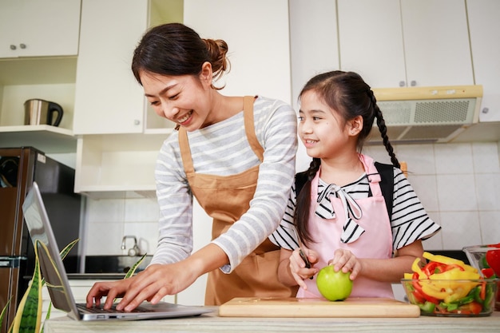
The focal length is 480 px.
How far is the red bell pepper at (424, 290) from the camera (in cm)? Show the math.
Opposite edges: (412, 292), (439, 292)
Physical span ~ 3.5 cm
Span in the image = 439 - 412 = 27 px
Distance from the camera = focal length * physical span / span in the image = 480 * 3.5 / 27 = 62.2 cm
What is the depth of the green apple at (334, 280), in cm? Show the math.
Opposite edges: (316, 282), (352, 282)
Physical span ~ 6.4 cm
Span in the image = 352 - 316 = 36 px
Distance from the camera = focal length * physical span / span in the image = 480 * 6.4 / 36 = 85.3 cm
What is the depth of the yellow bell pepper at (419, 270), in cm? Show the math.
Opposite edges: (418, 257), (418, 279)
Physical span ~ 3.2 cm
Span in the image = 279 - 257 = 22 px
Distance from the camera = focal length * physical span / span in the image = 480 * 3.2 / 22 = 69.8 cm
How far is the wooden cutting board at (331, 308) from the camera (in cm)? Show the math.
Opposite edges: (218, 307), (419, 308)
Physical span ~ 26.2 cm
Span in the image = sqrt((419 - 218)**2 + (308 - 307)**2) = 201 px
Distance from the camera = focal length * physical span / span in the image = 480 * 26.2 / 201 = 62.6 cm
